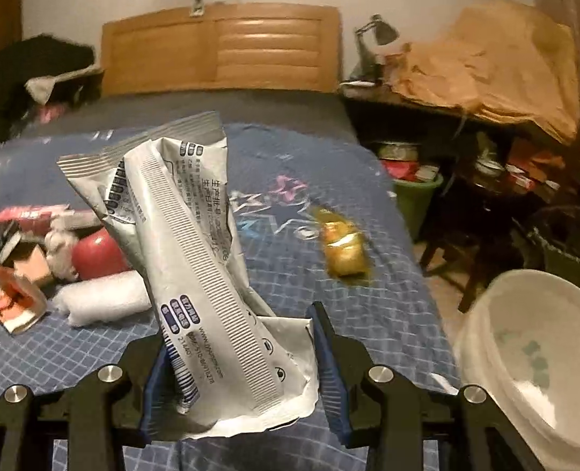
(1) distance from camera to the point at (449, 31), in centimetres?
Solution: 145.0 cm.
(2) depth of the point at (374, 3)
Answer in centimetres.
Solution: 150.2 cm.
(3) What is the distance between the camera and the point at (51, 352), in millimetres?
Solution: 226 mm.
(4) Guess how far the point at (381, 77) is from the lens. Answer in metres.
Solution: 1.613 m.
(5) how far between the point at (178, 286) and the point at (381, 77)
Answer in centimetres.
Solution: 183.3 cm.
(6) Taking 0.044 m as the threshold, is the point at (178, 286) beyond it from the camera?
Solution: Yes.
